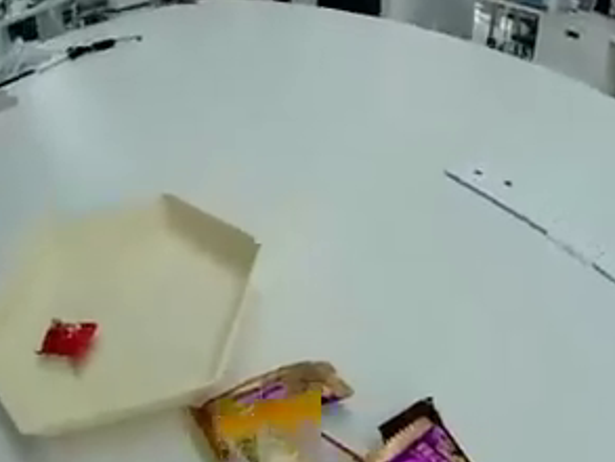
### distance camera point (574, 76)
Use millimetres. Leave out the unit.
1863

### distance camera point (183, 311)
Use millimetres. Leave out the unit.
288

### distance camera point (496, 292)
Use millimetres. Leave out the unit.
307

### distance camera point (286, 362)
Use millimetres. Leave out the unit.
261

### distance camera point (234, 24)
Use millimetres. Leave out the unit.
1127

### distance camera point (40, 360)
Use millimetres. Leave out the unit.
252

